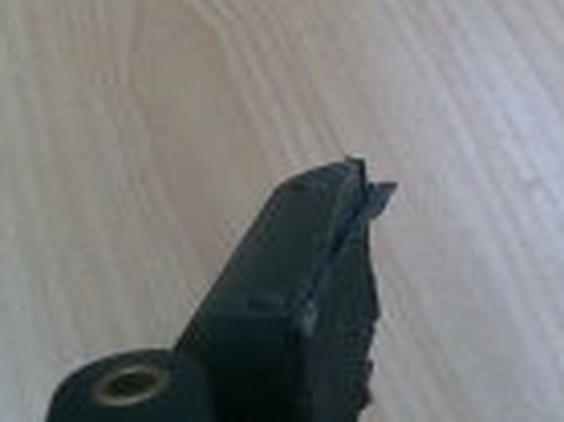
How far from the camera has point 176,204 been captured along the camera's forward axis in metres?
0.20

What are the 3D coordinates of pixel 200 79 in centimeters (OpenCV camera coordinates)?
(-1.8, -3.1, 21.7)

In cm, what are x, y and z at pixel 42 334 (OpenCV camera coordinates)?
(-4.7, 2.5, 19.8)

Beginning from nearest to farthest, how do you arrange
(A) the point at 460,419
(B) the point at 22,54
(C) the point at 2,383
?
(A) the point at 460,419, (C) the point at 2,383, (B) the point at 22,54

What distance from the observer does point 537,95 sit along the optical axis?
19.5cm

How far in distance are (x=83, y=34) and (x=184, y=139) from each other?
0.04m

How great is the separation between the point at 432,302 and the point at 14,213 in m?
0.10

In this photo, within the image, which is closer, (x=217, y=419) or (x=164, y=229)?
(x=217, y=419)

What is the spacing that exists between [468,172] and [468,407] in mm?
52

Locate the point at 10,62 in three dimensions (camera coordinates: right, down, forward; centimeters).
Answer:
(-6.3, -3.6, 23.0)

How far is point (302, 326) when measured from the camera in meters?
0.07

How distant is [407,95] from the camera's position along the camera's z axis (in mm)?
202

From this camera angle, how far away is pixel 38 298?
0.20 meters

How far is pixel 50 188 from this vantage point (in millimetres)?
212

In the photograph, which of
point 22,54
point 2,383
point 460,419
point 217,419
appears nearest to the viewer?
point 217,419

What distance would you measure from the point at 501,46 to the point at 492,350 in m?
0.07

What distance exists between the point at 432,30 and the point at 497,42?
0.02 m

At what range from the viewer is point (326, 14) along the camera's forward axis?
0.22 metres

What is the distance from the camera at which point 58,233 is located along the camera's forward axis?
0.679 feet

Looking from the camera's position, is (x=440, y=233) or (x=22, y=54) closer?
(x=440, y=233)

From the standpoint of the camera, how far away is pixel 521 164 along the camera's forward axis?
18.9 centimetres

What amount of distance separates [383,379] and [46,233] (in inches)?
3.21

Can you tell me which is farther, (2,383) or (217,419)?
(2,383)
